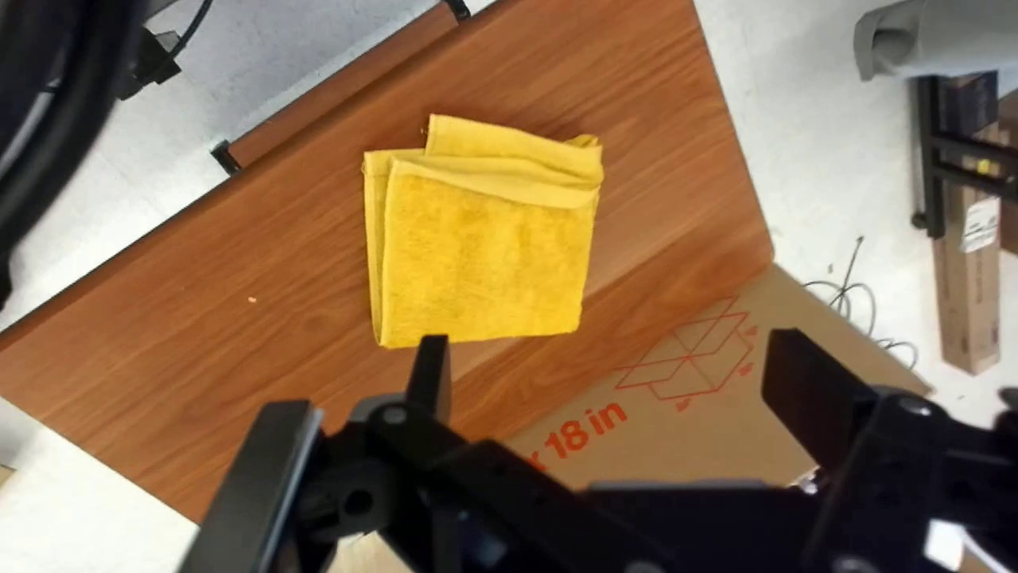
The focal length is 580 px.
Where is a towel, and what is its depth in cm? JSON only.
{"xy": [485, 263], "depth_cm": 47.7}
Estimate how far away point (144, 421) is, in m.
0.478
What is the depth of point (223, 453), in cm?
51.2
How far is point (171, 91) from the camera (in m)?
1.084
